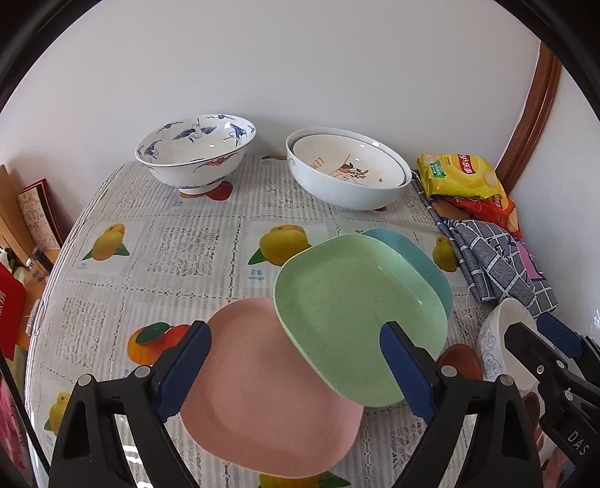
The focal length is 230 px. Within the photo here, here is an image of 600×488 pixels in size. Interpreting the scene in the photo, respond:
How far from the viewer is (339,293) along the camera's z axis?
0.200 m

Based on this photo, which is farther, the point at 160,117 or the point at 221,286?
the point at 160,117

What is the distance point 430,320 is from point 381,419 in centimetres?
10.3

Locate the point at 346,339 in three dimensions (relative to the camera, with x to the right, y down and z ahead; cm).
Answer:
(4.1, 6.3, 17.8)

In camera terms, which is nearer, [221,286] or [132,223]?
[221,286]

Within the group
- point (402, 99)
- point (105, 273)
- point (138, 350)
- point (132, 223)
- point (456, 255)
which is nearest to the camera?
point (138, 350)

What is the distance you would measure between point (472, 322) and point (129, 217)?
508 millimetres

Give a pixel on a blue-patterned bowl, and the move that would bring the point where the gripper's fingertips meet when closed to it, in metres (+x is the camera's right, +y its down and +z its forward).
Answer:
(195, 150), offset (-0.174, -0.226, 0.208)

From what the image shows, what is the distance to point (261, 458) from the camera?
0.423 feet

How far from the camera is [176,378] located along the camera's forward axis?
0.069 metres

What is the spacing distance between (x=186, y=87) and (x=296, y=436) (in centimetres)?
50.8

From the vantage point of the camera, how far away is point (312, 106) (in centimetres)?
35.1

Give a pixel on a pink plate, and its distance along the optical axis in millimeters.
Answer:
(263, 398), 166 millimeters

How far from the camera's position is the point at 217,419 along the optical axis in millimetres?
149

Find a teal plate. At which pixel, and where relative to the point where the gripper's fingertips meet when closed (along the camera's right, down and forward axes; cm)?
(416, 255), offset (15.0, -4.2, 13.0)

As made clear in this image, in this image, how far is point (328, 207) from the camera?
1.084 ft

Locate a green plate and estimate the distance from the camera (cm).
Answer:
(356,312), 19.4 cm

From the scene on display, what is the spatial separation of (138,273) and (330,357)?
224mm

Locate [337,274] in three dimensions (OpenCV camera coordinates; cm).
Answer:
(3.7, 1.2, 20.7)

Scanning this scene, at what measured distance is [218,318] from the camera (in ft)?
0.599

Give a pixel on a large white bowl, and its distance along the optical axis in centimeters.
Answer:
(344, 188), 26.2 centimeters

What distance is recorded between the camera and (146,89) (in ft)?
0.870
